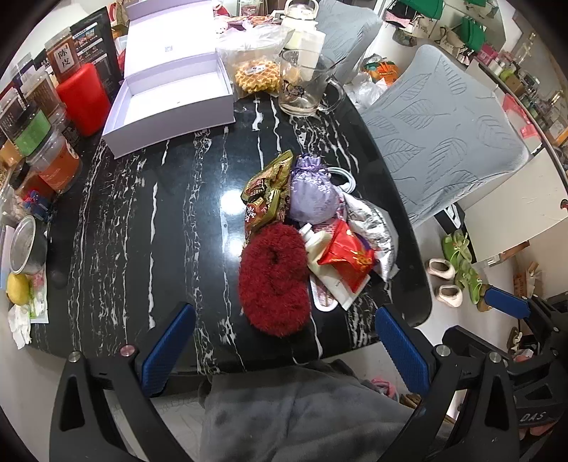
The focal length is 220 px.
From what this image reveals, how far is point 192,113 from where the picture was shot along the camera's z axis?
27.4 cm

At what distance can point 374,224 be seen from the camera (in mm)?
232

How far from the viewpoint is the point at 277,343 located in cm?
21.8

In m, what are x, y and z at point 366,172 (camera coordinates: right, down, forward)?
(0.134, -0.109, 0.318)

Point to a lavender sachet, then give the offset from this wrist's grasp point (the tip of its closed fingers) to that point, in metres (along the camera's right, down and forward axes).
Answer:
[312,198], offset (0.033, -0.081, 0.105)

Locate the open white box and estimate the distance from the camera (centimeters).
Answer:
(170, 96), 33.4 centimeters

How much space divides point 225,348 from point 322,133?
34.6 cm

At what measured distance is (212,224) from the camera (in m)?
0.26

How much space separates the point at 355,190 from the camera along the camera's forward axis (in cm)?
30.0

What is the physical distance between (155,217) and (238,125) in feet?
0.65

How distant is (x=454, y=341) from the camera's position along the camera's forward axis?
9.1 centimetres

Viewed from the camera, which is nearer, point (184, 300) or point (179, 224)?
point (184, 300)

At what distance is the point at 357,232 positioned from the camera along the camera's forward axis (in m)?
0.24

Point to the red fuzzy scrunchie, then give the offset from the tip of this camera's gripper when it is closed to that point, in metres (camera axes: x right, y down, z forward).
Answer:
(272,280), offset (-0.010, 0.002, 0.069)

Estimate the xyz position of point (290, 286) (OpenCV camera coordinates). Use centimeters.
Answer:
(0.8, 4.4, 20.4)

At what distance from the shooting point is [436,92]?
368 millimetres

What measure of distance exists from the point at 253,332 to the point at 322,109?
1.154 feet

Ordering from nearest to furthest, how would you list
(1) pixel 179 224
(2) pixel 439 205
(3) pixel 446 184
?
(1) pixel 179 224 < (3) pixel 446 184 < (2) pixel 439 205

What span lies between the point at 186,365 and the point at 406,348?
0.723 ft

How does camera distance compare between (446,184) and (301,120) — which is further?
(446,184)
